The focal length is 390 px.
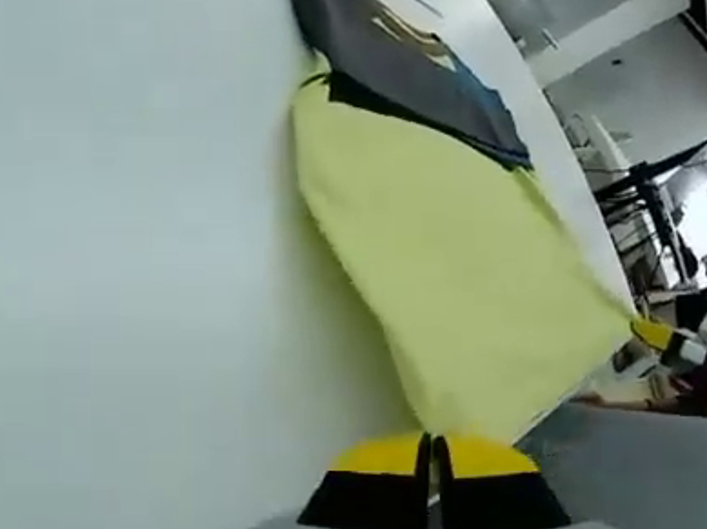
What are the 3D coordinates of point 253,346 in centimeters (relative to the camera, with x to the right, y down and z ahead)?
(-4.3, 3.3, 15.5)

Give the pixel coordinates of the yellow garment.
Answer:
(455, 255)

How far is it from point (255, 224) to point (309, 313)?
4.9cm

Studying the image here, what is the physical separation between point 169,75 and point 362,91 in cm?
14.0

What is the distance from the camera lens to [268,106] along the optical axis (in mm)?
211

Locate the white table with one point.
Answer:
(68, 264)

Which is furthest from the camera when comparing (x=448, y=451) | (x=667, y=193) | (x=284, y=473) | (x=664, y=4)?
(x=664, y=4)

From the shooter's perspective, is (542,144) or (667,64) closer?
(542,144)

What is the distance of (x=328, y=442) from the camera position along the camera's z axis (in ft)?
0.51

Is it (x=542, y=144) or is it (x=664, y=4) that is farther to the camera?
(x=664, y=4)

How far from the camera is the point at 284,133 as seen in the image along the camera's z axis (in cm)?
21.1

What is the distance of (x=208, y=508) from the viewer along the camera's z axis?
11.4cm

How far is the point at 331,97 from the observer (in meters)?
0.24

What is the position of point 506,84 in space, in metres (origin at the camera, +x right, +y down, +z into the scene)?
(0.255, -0.321, 0.583)

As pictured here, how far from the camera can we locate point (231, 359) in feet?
0.48

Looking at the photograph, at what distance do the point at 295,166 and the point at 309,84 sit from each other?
0.227ft

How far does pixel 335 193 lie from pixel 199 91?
0.318ft

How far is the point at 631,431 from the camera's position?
0.775 feet

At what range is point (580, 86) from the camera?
4.02m

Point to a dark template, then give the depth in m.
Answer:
(402, 53), 0.332 m
